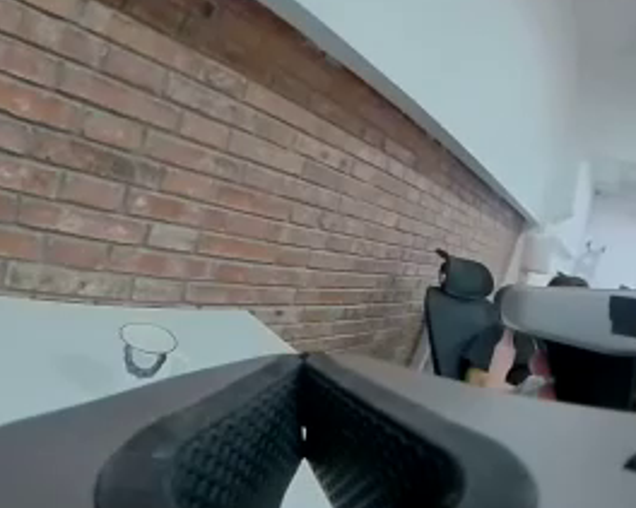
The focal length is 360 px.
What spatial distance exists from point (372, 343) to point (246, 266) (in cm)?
82.3

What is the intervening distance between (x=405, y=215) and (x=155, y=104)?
1017 mm

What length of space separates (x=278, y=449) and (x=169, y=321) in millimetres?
699

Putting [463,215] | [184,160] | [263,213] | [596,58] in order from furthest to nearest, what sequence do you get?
[596,58]
[463,215]
[263,213]
[184,160]

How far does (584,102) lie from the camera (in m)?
2.623

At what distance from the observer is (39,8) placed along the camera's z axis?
392 millimetres

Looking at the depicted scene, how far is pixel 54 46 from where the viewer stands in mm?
434

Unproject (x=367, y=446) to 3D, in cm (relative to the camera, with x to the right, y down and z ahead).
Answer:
(1.2, 4.7, 8.5)

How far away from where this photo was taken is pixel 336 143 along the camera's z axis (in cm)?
96.3

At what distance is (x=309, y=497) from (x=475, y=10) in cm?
141.7

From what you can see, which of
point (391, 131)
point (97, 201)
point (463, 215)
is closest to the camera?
point (97, 201)

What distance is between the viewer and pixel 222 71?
0.658 m

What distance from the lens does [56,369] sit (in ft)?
1.457

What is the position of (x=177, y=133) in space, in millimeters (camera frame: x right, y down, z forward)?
(-274, -228, 644)

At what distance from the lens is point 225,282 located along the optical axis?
2.827 ft

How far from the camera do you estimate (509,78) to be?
1423 millimetres

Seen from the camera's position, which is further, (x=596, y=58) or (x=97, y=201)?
(x=596, y=58)

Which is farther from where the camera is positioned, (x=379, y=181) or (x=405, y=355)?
(x=405, y=355)

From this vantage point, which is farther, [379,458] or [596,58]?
[596,58]

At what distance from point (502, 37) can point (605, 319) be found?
1572mm

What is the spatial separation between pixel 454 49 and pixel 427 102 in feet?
0.760

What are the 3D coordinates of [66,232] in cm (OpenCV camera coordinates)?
(-44.4, -2.5, 56.4)

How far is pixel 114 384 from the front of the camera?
478mm
